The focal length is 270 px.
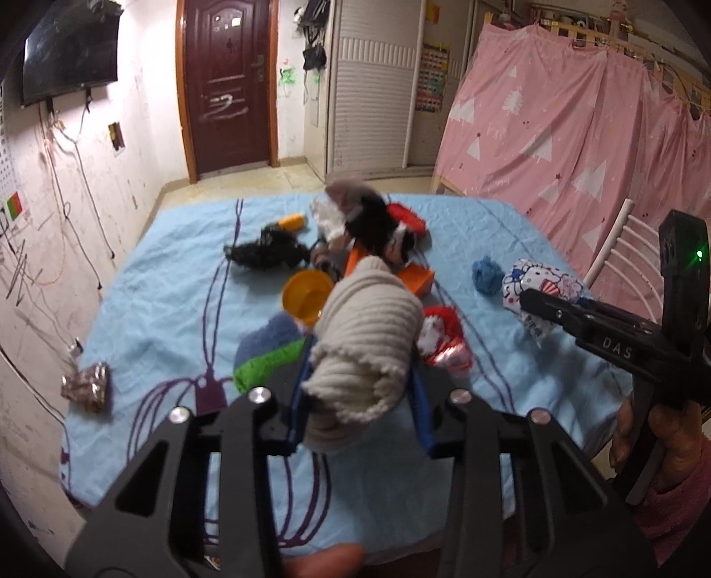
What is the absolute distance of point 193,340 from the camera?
0.183 meters

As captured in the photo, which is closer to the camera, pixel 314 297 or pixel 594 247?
pixel 314 297

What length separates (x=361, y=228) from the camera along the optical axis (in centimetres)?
21.8

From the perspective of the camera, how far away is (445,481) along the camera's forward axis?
0.124 meters

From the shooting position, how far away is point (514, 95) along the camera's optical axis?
45.71 inches

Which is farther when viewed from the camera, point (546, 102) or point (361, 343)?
point (546, 102)

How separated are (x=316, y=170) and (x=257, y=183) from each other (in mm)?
537

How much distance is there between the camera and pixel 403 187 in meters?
2.240

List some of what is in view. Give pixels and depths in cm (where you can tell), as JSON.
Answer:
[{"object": "rolled beige sock", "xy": [368, 334], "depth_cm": 9.1}, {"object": "crumpled foil wrapper", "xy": [87, 382]}, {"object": "blue sheet", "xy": [177, 284], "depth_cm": 22.3}, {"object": "yellow cup", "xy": [307, 295], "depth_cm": 20.5}]

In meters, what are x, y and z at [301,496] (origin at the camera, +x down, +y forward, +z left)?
(0.119, 0.114, 0.032)

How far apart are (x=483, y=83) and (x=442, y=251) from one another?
1.756 m

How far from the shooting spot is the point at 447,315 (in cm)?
18.7

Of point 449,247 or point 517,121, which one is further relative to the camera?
point 517,121

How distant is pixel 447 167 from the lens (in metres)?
1.775

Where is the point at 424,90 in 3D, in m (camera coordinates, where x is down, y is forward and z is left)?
(-1.682, 1.935, -0.570)

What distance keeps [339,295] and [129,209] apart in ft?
6.310

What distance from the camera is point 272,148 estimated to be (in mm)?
2320

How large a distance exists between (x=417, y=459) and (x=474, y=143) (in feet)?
6.041
